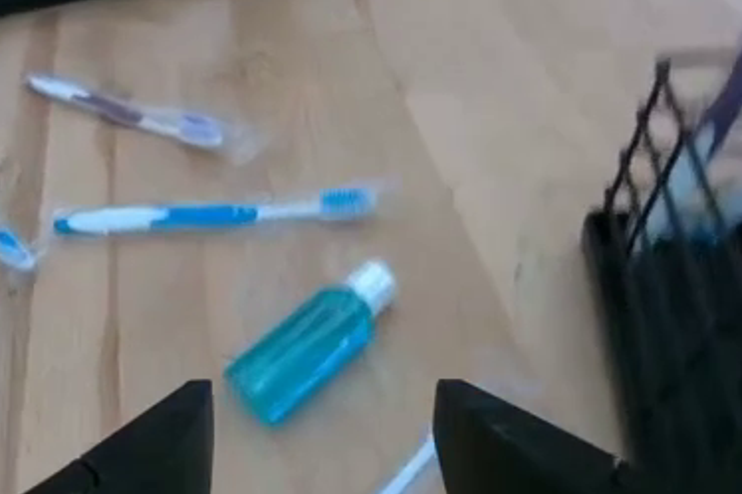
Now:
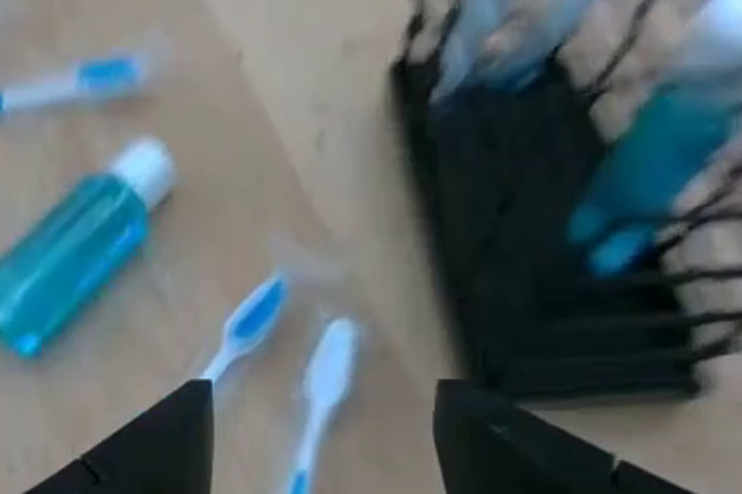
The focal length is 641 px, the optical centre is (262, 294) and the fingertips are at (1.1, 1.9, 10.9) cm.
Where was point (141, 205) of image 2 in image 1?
[368, 313]
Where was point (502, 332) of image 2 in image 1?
[685, 468]
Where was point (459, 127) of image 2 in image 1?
[654, 276]
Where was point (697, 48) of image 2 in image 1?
out of view
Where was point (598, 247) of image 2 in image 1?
out of view
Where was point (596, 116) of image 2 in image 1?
out of view
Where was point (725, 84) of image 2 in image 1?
out of view
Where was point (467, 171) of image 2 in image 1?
[659, 316]
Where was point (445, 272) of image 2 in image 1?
[632, 401]
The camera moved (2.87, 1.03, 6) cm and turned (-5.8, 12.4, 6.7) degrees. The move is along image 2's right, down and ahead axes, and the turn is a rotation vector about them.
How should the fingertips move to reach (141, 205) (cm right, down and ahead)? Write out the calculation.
Match in image 1: (368, 313)
Lens distortion: small
Corrected for the turn = (368, 313) rotated by (5.8, -12.4, -6.7) degrees = (226, 244)
Disparity in x = 226 - 141 = 85 px
Pixels from centre = 226 - 262 = -36 px
Depth = (focal length × move right - pixels from centre × move ahead) / disparity = (641 × 2.87 - (-36) × 6) / 85 = (1839.67 - (-216)) / 85 = 2055.67 / 85 = 24.2 cm
Right of the camera = (x - centre x) × depth / focal length = (141 - 262) × 24.2 / 641 = -4.6 cm
Down from the camera = (y - centre y) × depth / focal length = (205 - 294) × 24.2 / 641 = -3.4 cm
Offset = (right, down, depth) - fingertips = (-4.6, -3.4, 24.2) - (1.1, 1.9, 10.9) = (-5.7, -5.3, 13.3) cm
Between the fingers? no
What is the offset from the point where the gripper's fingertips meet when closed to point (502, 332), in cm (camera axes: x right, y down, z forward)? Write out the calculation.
Match in image 1: (685, 468)
Lens distortion: small, but the parallax is too slight for a reliable depth
Depth by eye ≈ 20.3 cm
Right of the camera = (x - centre x) × depth / focal length = (502 - 262) × 20.3 / 641 = 7.6 cm
Down from the camera = (y - centre y) × depth / focal length = (332 - 294) × 20.3 / 641 = 1.2 cm
Offset = (right, down, depth) - fingertips = (7.6, 1.2, 20.3) - (1.1, 1.9, 10.9) = (6.5, -0.7, 9.4) cm
Between the fingers? no
